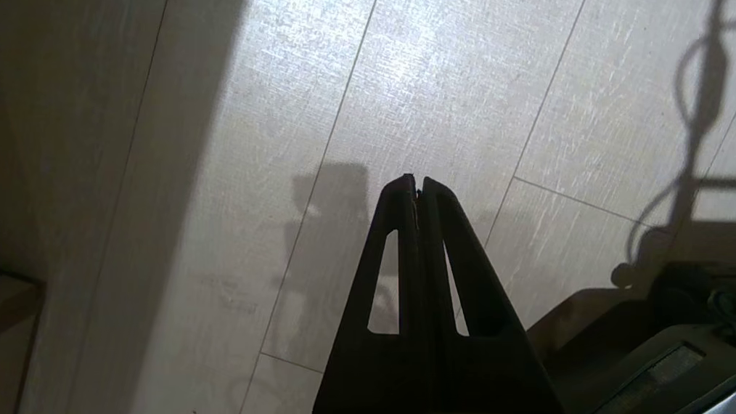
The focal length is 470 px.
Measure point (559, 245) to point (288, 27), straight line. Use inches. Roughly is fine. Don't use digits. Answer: Fifteen inches.
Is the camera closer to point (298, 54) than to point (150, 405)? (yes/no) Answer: Yes.
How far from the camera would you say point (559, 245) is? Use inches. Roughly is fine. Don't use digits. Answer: Twenty inches.
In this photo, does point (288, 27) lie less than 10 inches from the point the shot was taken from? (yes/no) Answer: No.
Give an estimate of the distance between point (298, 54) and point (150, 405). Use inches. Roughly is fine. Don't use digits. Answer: Seventeen inches.
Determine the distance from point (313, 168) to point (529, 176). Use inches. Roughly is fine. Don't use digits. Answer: Nine inches.
